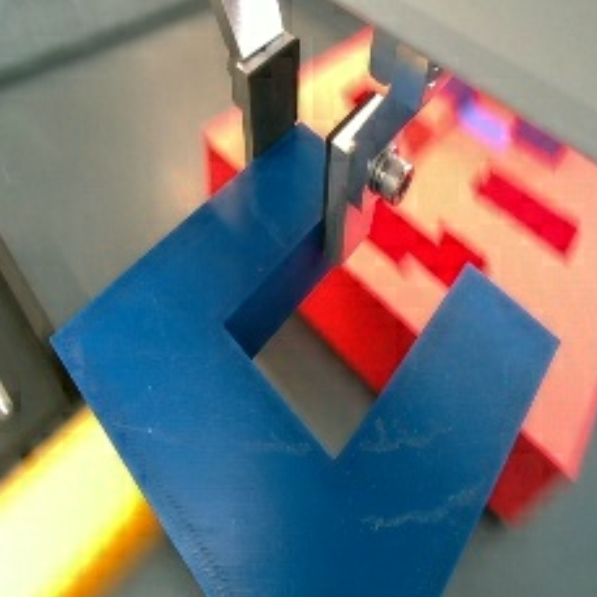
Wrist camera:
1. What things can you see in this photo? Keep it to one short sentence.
I can see a gripper holding a blue U-shaped block, a blurry red block with cut-outs, and a blurry yellow object on a grey surface.
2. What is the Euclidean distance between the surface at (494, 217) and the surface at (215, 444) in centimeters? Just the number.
20.6
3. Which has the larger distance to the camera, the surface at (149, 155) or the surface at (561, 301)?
surface at (149, 155)
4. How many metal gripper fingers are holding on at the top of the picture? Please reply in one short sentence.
Two gripper fingers are holding on.
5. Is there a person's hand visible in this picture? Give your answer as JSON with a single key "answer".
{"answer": "no"}
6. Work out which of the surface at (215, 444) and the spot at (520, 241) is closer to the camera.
surface at (215, 444)
